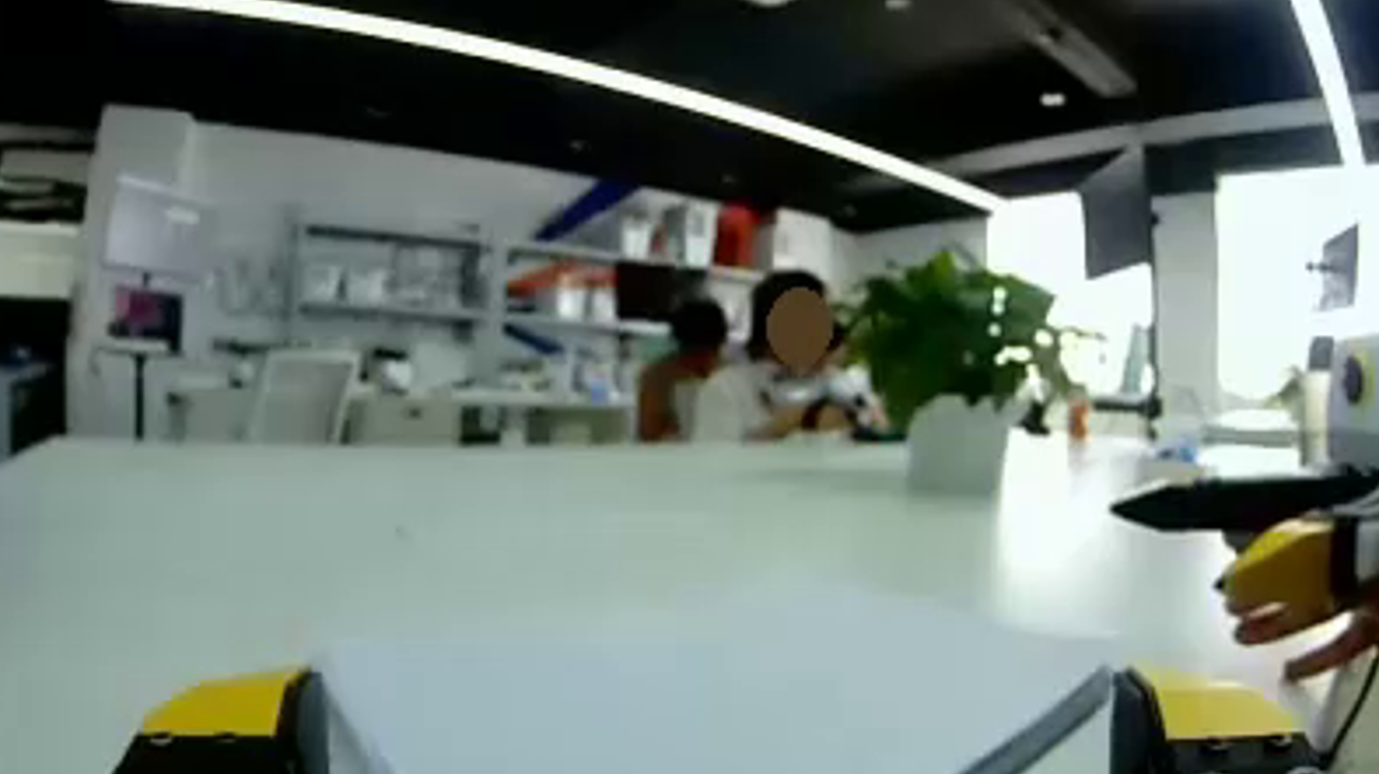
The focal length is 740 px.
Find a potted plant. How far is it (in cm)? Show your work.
Pixel: (950, 365)
Endpoints: (928, 264), (1007, 440)
Size in pixels = sqrt((1007 - 928)^2 + (440 - 264)^2) = 193 px
Physical size ≈ 25.4 cm
Depth = focal length * physical size / size in pixels = 740 * 25.4 / 193 = 97.4 cm
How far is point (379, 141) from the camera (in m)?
4.93
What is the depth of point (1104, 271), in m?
2.18
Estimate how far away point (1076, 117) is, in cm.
460.5
